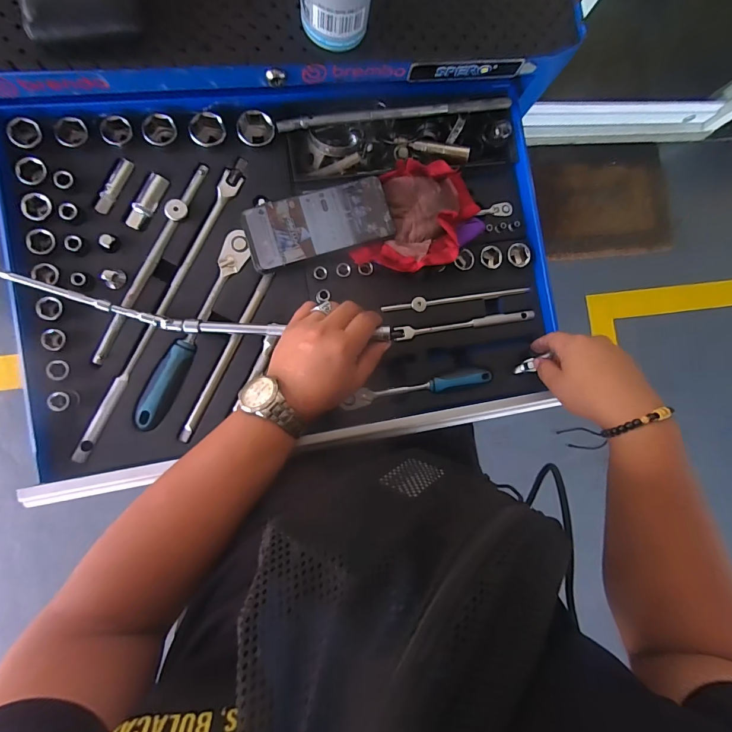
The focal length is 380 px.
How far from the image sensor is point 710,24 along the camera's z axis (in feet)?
4.740

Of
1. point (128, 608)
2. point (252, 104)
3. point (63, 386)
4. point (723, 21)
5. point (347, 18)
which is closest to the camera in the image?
point (128, 608)

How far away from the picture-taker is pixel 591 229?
4.525 feet

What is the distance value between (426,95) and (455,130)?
66 millimetres

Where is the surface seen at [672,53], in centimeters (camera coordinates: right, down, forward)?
(126.3, -128.5, 157.4)

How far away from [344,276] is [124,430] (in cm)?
29.2

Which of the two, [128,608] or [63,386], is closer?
[128,608]

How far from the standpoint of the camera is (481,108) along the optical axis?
456mm

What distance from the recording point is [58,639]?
27.4 centimetres

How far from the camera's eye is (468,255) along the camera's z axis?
460 mm

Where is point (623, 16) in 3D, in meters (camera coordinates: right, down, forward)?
(1.037, -1.408, 1.543)

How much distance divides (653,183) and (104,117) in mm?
1692

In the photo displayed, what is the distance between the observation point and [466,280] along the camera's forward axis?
464 mm

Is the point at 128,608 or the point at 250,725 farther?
the point at 128,608

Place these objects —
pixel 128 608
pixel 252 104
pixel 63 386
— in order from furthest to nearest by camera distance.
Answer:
pixel 252 104 > pixel 63 386 > pixel 128 608

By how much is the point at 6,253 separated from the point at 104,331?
11.3 centimetres

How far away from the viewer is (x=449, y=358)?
464 millimetres

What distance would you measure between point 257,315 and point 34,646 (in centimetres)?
32.2

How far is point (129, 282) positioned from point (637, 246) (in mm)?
1643

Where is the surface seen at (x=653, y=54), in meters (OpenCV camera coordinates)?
(1.201, -1.303, 1.599)

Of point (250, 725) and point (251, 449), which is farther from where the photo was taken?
point (251, 449)

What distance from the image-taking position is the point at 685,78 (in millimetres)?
1610

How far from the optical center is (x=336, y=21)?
1.128 ft
